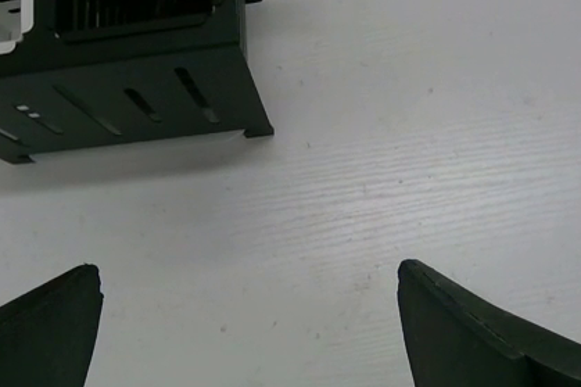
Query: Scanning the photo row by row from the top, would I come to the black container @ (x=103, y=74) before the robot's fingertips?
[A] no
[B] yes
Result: [B]
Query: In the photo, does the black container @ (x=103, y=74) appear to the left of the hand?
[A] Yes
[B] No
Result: [A]
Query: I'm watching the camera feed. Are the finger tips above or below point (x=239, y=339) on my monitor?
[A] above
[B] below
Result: [A]
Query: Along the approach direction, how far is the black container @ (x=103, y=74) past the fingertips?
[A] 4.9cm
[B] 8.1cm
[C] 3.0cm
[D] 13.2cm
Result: [D]
